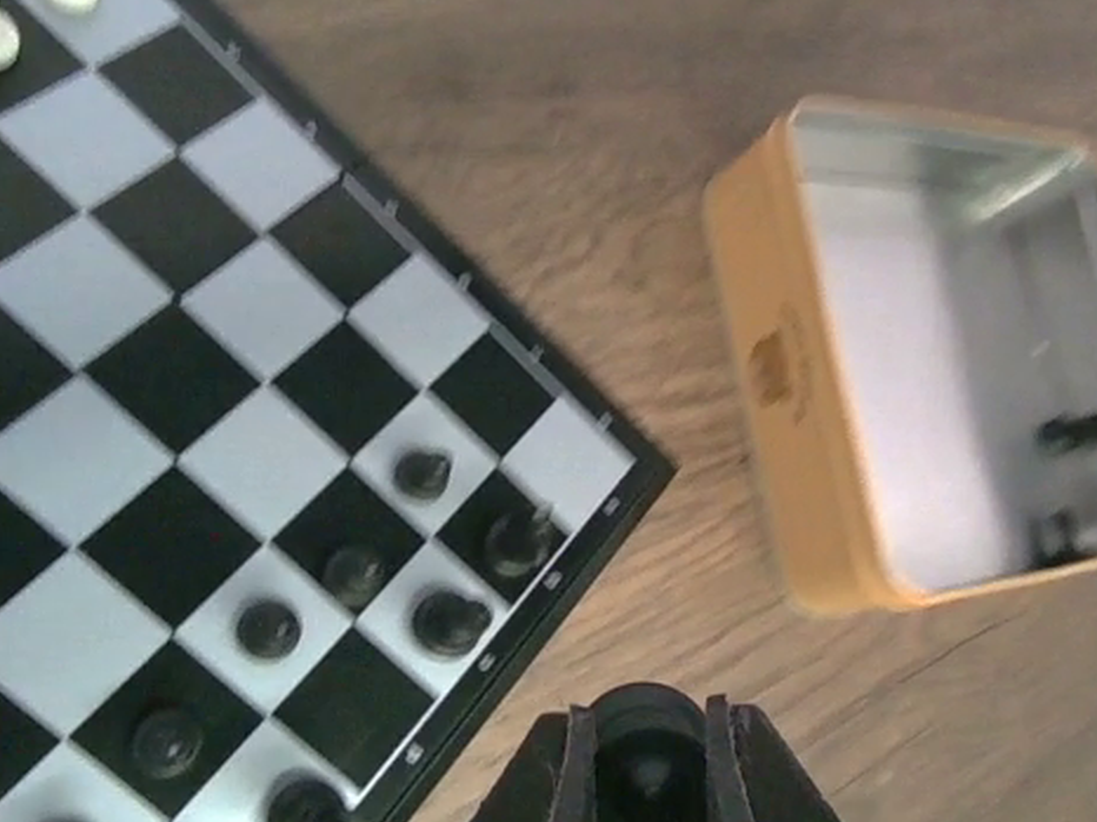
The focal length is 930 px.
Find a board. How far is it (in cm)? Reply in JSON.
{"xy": [180, 330], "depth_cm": 24.9}
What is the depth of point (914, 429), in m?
0.391
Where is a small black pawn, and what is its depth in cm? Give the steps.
Pixel: (453, 620)
Opposite edges: (413, 610), (478, 637)
Apparent size = √((478 - 413)² + (637 - 610)²) = 70 px
Real size ≈ 2.0 cm
Distance = focal length · real size / apparent size = 930 · 2.0 / 70 = 26.6 cm
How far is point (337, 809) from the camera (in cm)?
23.3
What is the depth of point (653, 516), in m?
0.323
